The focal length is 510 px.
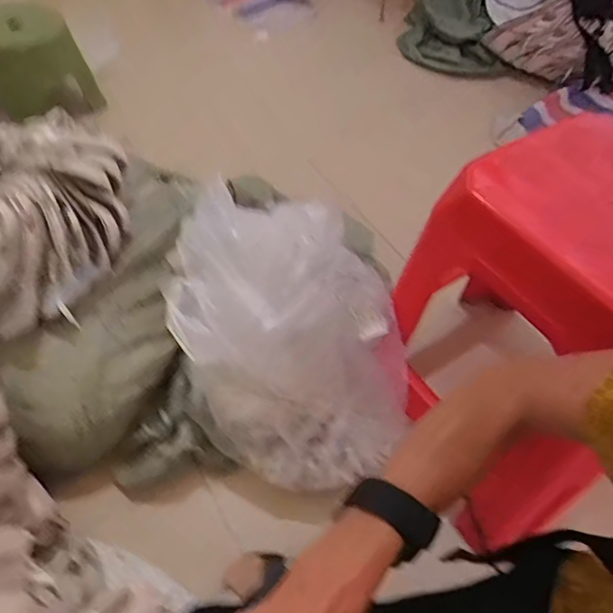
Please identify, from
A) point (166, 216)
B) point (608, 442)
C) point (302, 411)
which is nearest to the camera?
point (608, 442)

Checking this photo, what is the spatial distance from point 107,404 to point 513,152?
0.662 meters

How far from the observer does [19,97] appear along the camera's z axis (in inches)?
54.05

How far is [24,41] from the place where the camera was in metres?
1.310

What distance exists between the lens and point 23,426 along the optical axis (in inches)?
28.67

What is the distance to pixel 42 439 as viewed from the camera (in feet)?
2.406

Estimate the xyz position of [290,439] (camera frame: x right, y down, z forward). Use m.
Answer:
(-0.024, 0.202, 0.780)

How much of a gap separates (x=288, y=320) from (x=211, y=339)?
0.112m

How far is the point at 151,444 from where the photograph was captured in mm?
842

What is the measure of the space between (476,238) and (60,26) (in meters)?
1.285

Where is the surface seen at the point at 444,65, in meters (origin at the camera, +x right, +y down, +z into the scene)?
(0.454, -0.794, 1.696)

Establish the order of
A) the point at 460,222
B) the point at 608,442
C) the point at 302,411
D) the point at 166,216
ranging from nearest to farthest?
the point at 608,442 < the point at 460,222 < the point at 302,411 < the point at 166,216

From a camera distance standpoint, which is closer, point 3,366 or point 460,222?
point 460,222

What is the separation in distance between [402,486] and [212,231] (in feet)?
1.639

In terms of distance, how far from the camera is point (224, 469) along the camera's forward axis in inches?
32.67

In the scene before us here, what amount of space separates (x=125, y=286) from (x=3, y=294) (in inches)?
7.26

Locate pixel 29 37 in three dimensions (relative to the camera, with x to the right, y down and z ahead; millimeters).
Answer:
(-705, -684, 1309)

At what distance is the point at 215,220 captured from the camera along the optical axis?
75.3 centimetres

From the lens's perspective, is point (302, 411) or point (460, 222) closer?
point (460, 222)

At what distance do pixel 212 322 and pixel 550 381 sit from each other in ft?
1.603

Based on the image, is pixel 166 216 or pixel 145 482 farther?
pixel 166 216

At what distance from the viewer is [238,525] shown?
2.608ft

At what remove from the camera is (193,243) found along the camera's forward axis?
2.511ft
